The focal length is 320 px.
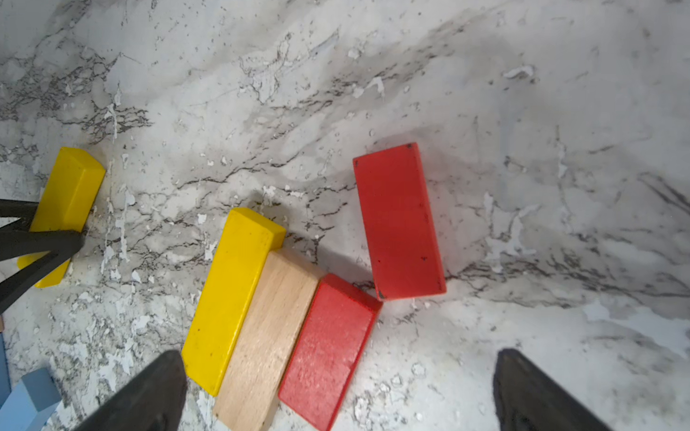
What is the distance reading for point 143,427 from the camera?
0.265ft

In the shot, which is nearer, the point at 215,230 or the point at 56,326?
the point at 215,230

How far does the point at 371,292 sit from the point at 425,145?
0.07 meters

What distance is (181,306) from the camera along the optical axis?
0.646 ft

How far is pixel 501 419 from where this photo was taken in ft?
0.34

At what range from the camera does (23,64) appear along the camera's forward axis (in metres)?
0.24

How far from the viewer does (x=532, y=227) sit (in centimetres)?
13.7

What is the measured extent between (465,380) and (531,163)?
9.2 cm

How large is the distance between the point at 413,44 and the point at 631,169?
0.10 m

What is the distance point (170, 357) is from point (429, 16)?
0.16m

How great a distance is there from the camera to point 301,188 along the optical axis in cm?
17.0

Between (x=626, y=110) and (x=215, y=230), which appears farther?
(x=215, y=230)

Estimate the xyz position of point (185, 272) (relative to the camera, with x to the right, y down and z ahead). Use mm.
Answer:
(-99, 33, 195)

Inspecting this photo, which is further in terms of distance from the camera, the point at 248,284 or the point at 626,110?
the point at 248,284

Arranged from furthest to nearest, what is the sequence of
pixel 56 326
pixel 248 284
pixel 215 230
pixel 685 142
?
pixel 56 326 → pixel 215 230 → pixel 248 284 → pixel 685 142

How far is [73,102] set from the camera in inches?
8.83

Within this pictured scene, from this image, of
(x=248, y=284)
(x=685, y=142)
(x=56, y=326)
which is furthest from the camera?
(x=56, y=326)

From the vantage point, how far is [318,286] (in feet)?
0.51

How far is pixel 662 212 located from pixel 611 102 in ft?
0.14

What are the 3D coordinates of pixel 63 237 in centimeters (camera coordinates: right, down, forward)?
(-18.2, 1.3, 19.8)

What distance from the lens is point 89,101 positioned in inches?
8.61

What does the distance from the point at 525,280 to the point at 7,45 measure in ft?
1.36

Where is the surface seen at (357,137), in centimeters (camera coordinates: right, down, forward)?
(0.6, -3.7, 15.9)
